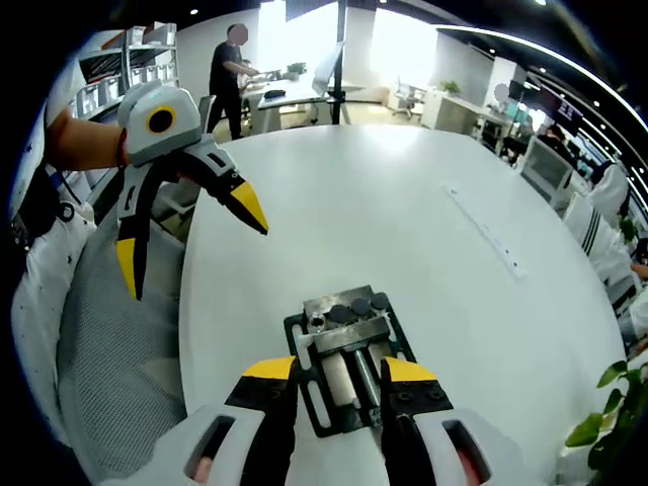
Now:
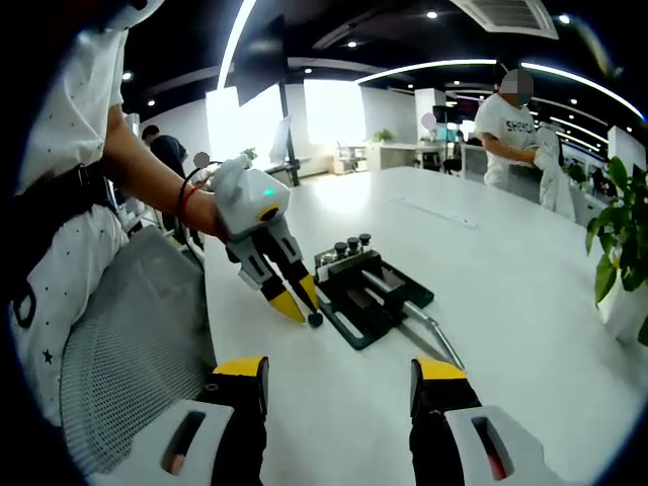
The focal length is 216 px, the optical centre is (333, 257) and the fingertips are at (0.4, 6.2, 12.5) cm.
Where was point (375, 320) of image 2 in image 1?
[345, 417]
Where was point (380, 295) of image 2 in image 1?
[360, 396]
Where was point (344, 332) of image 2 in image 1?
[312, 412]
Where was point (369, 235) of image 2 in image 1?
[385, 299]
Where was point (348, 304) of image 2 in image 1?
[325, 386]
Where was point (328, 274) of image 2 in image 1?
[309, 353]
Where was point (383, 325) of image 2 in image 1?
[351, 426]
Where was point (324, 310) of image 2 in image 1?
[299, 377]
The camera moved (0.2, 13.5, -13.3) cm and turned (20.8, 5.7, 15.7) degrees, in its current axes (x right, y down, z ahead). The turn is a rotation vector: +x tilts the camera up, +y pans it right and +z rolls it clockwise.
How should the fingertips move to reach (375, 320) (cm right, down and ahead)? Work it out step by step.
Match in image 1: (345, 417)
Lens distortion: too large to triangulate
Estimated depth ≈ 23.5 cm
Right of the camera ≈ 4.7 cm
Down from the camera ≈ 7.2 cm
Offset = (right, down, depth) - fingertips = (4.7, 7.2, 23.5) - (0.4, 6.2, 12.5) = (4.3, 1.0, 11.0) cm
Between the fingers? no
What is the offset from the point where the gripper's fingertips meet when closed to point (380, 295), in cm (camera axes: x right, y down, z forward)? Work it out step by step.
Match in image 1: (360, 396)
Lens distortion: too large to triangulate
Estimated depth ≈ 26.3 cm
Right of the camera ≈ 5.8 cm
Down from the camera ≈ 4.8 cm
Offset = (right, down, depth) - fingertips = (5.8, 4.8, 26.3) - (0.4, 6.2, 12.5) = (5.4, -1.4, 13.8) cm
Between the fingers? no
